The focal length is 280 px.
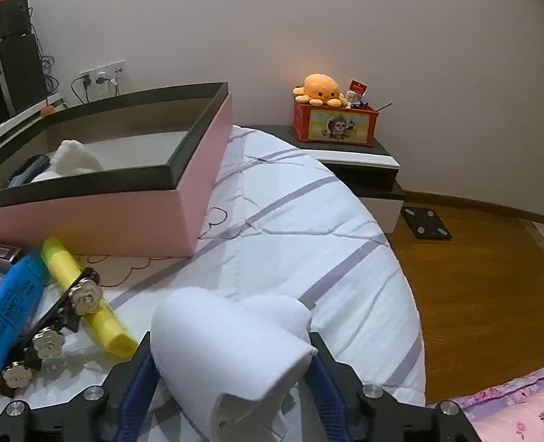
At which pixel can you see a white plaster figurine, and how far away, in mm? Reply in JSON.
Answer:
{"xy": [232, 356], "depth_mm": 66}

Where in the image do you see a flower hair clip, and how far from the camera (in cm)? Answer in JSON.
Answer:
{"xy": [62, 324], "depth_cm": 9.4}

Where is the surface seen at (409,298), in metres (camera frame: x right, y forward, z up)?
(0.081, 0.145, -0.041)

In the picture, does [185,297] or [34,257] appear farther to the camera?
[34,257]

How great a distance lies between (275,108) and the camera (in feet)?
4.049

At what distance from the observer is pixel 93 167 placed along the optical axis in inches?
7.19

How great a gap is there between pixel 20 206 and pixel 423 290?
126.4cm

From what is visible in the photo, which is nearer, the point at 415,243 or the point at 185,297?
the point at 185,297

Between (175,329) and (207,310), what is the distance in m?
0.012

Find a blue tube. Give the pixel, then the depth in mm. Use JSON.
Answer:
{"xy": [7, 315], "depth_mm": 90}

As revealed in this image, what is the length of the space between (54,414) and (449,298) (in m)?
1.313

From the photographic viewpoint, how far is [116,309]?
125 millimetres

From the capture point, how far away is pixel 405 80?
1.154 meters

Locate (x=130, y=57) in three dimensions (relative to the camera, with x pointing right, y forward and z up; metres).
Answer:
(-0.580, 0.993, 0.762)

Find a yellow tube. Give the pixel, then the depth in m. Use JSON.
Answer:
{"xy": [111, 332], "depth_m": 0.097}

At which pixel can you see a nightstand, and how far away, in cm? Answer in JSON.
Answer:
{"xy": [355, 159], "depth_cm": 101.7}

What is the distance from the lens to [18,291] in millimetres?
105

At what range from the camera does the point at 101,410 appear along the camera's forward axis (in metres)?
0.053

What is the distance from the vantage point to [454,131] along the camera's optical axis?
4.288 ft

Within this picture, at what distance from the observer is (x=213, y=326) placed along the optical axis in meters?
0.075

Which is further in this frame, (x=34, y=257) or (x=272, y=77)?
(x=272, y=77)

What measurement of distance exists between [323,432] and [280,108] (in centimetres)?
129.7
